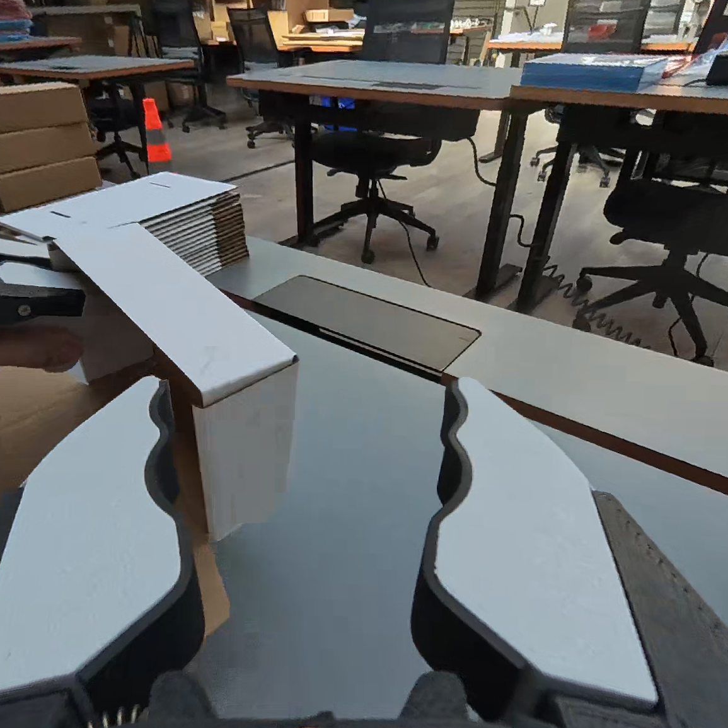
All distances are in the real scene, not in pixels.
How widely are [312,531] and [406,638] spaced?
9.1 centimetres

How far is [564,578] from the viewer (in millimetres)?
74

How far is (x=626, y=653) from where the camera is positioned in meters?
0.065

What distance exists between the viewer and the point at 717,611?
0.999ft

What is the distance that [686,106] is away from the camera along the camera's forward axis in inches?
53.55

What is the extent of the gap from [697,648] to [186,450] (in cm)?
26.5

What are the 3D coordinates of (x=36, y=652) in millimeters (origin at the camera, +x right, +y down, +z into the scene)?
(-41, 36, 56)

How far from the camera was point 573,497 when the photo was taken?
3.56 inches

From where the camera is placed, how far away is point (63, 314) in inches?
10.02

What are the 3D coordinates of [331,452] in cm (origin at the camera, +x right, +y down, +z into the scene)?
(-2.9, 7.1, 39.8)

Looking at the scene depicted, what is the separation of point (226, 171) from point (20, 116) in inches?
140.33

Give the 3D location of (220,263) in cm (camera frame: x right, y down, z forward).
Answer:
(-20.0, -13.5, 68.1)

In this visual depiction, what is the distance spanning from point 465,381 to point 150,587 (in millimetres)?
84

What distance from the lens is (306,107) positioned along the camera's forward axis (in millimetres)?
2131

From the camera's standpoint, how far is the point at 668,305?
7.285 feet

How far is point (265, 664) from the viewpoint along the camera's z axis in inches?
10.05

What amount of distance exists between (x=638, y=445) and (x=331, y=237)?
256.4 centimetres
